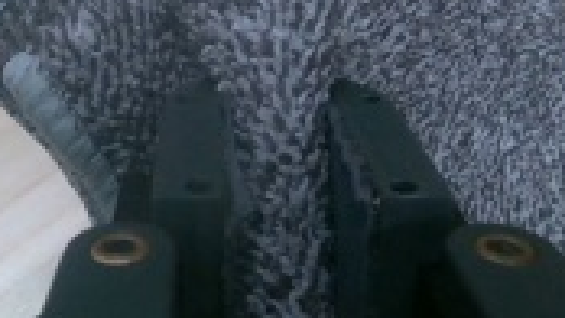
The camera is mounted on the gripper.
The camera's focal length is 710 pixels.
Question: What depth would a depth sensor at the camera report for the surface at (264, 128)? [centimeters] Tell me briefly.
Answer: Somewhere near 10.2 centimetres.

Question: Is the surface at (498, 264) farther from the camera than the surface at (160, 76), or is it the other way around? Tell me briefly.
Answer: the surface at (160, 76)

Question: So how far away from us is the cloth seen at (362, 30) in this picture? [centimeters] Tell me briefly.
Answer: The camera is 11.7 centimetres from the cloth seen at (362, 30).

